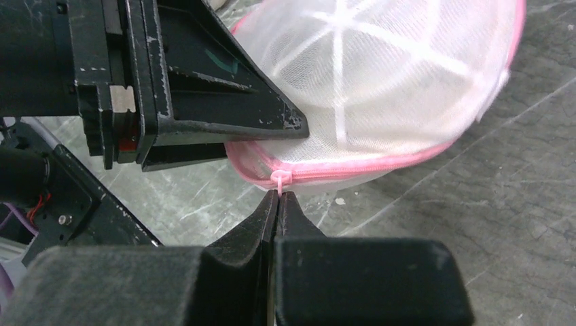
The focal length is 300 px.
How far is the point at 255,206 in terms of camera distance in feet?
0.897

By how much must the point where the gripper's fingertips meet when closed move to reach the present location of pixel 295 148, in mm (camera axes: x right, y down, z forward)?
(7, -25, 1)

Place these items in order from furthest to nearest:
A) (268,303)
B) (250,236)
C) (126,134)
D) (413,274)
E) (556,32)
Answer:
(556,32)
(126,134)
(250,236)
(268,303)
(413,274)

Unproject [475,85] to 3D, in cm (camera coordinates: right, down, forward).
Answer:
(8.4, -3.5, 13.5)

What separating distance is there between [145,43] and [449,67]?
0.128 meters

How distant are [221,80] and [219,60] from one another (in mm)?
13

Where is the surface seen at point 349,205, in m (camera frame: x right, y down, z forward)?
(0.047, 0.037, 0.247)

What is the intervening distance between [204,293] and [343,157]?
0.388ft

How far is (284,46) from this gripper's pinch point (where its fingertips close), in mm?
77

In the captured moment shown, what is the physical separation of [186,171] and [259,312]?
0.870 feet

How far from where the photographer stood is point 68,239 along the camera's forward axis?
0.323m

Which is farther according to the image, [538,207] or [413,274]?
[538,207]

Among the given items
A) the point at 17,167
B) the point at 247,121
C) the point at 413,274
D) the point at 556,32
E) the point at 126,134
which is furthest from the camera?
the point at 17,167

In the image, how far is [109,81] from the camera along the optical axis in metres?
0.097

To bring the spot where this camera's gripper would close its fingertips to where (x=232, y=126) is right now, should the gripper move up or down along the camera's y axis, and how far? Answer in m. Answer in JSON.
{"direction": "up", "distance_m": 0.034}

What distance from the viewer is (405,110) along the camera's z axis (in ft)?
0.458

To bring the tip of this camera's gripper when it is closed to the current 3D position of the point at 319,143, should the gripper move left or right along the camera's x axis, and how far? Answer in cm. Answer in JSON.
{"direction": "right", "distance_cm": 1.9}

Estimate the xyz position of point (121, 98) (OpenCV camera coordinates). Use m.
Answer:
(-0.058, -0.021, 0.098)

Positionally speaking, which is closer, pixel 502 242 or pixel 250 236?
pixel 250 236

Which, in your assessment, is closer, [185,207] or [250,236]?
[250,236]

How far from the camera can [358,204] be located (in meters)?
0.245

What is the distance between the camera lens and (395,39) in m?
0.138

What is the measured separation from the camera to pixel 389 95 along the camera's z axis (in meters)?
0.139

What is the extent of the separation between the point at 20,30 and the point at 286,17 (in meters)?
0.107

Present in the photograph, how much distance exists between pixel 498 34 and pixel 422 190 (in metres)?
0.129

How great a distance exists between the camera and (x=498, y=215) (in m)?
0.214

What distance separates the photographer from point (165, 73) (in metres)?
0.107
